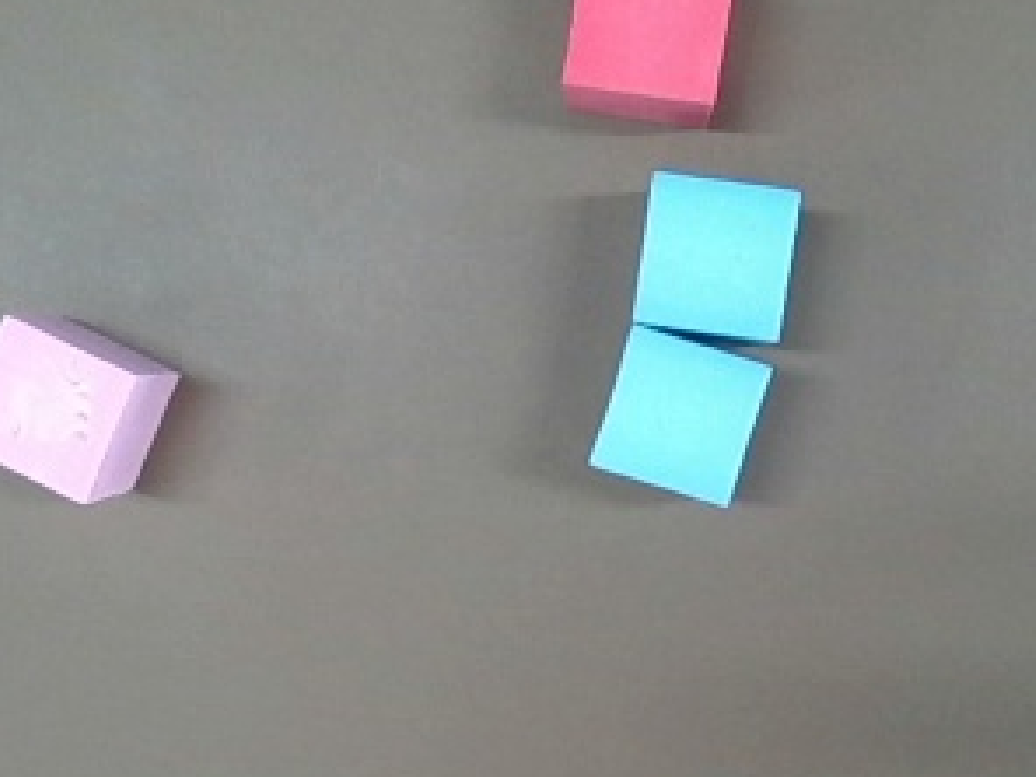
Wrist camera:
Input: If a reach ended at the pink cube at <652, 5> instead of the pink block at <68, 407>, which way must the arm go to fix it, right or left?
Output: left
Input: Suppose a toss meant for the light blue block at <684, 400> hit the pink block at <68, 407> instead. Did it go wide to the left or right of the target, as seen by the camera?
Output: left
